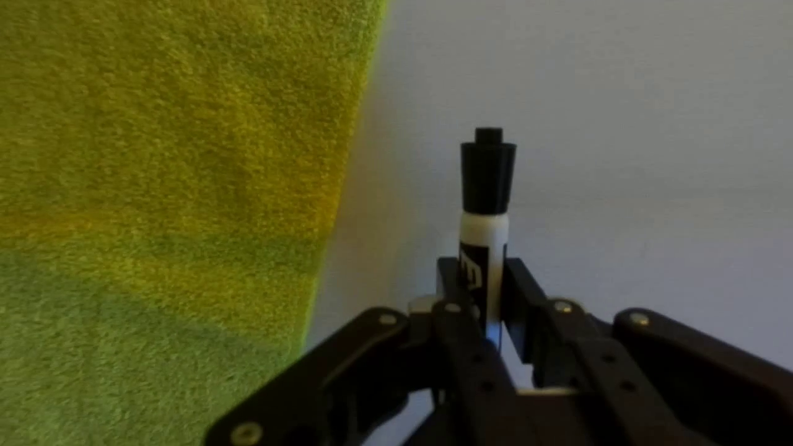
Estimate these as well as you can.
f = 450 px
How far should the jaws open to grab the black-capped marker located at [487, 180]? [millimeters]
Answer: 16mm
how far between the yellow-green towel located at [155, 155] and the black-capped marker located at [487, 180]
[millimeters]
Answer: 125mm
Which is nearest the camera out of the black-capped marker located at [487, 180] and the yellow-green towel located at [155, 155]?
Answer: the black-capped marker
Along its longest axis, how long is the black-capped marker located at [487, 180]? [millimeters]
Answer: 61mm
